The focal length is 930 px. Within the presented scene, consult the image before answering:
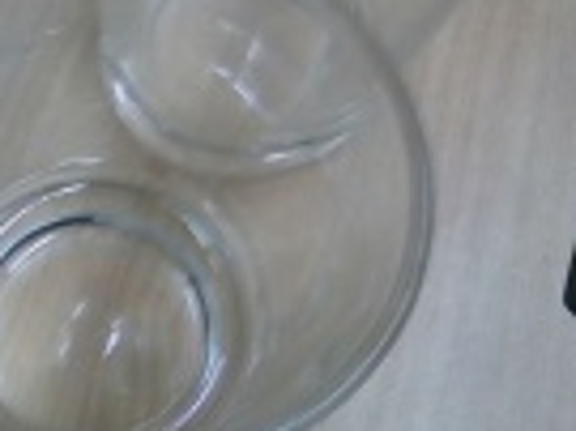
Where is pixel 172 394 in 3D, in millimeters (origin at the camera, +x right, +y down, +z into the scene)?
(-23, 35, 185)

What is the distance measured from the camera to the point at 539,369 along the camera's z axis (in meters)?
0.206

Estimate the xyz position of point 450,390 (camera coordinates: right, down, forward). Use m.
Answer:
(0.029, 0.033, 0.200)

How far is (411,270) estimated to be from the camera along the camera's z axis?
205 mm

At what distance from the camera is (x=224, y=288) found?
0.640ft

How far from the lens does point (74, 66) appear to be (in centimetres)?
19.5

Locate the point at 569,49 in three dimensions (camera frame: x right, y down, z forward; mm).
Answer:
(64, -40, 240)

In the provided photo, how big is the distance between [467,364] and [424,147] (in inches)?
1.81

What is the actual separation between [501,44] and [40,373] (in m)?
0.133

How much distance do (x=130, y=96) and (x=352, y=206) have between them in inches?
2.08

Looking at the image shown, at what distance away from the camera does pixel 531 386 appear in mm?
205

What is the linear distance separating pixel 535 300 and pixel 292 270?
5.0cm

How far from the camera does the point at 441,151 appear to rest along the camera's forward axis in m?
0.221

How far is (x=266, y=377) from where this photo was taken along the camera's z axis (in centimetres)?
19.1

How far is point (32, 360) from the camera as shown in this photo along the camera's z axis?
18.0 centimetres

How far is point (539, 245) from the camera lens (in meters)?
0.217
